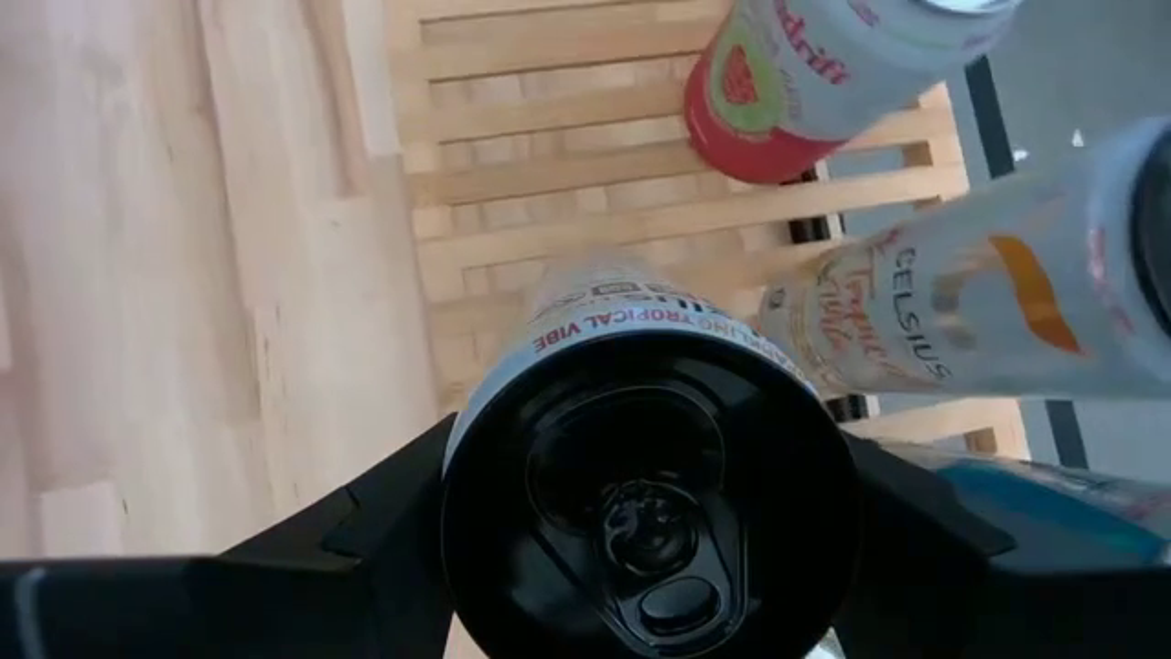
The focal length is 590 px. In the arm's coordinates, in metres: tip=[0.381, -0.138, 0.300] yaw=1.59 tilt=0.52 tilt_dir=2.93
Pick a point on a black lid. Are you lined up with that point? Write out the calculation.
Black lid: pixel (652, 486)
Where the gripper would land: (637, 433)
Offset right in the picture ≈ -0.005 m, ignoring height (the point only appears right of the landing spot because of the viewpoint)
Offset up in the picture ≈ -0.006 m
Picture right, in the arm's axes = (cos(yaw), sin(yaw)) = (cos(1.59), sin(1.59)) = (-0.019, 1.000)
Picture up, in the arm's axes = (-sin(yaw), cos(yaw)) = (-1.000, -0.019)
Move = offset right × picture right + offset up × picture up = -0.005 × (-0.019, 1.000) + (-0.006) × (-1.000, -0.019) = (0.006, -0.005) m
Target = tip + move = (0.381, -0.138) + (0.006, -0.005) = (0.387, -0.143) m
Distance to move = √(0.006² + (-0.005)²) = 0.008 m
Lined up (within 0.02 m)? 0.008 < 0.02, so yes
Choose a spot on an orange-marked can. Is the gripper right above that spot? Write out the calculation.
Orange-marked can: pixel (990, 275)
Where the gripper would land: (637, 433)
Offset right in the picture ≈ 0.082 m
Offset up in the picture ≈ 0.034 m
Picture right, in the arm's axes = (cos(yaw), sin(yaw)) = (cos(1.59), sin(1.59)) = (-0.019, 1.000)
Picture up, in the arm's axes = (-sin(yaw), cos(yaw)) = (-1.000, -0.019)
Move = offset right × picture right + offset up × picture up = 0.082 × (-0.019, 1.000) + 0.034 × (-1.000, -0.019) = (-0.036, 0.081) m
Target = tip + move = (0.381, -0.138) + (-0.036, 0.081) = (0.345, -0.057) m
Distance to move = √((-0.036)² + 0.081²) = 0.089 m
Lined up (within 0.02 m)? 0.089 ≥ 0.02, so no
